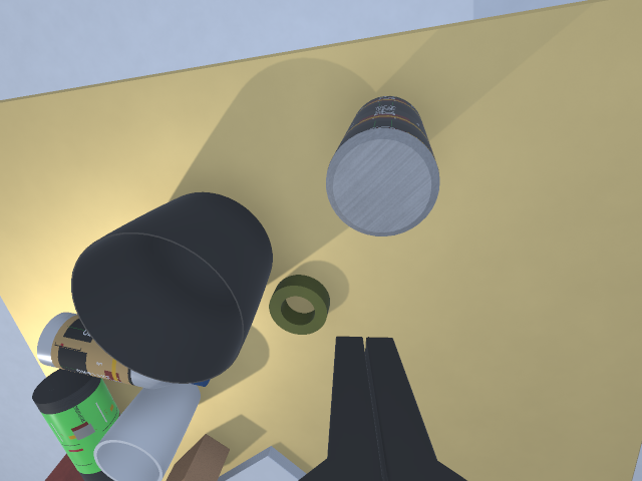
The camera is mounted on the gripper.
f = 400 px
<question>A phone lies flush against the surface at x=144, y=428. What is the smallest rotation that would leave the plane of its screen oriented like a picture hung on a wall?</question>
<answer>2 deg.</answer>
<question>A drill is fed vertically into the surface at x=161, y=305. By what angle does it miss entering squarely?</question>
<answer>85 deg.</answer>
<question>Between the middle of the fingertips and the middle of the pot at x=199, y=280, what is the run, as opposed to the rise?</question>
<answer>7 inches.</answer>
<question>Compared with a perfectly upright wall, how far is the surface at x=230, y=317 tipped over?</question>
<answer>5 deg.</answer>
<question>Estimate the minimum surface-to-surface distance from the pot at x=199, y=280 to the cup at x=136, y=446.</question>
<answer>4 inches.</answer>
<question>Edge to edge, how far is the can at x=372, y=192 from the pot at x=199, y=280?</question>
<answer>4 inches.</answer>
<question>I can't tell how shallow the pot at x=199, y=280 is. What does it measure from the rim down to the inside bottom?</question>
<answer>4 inches.</answer>
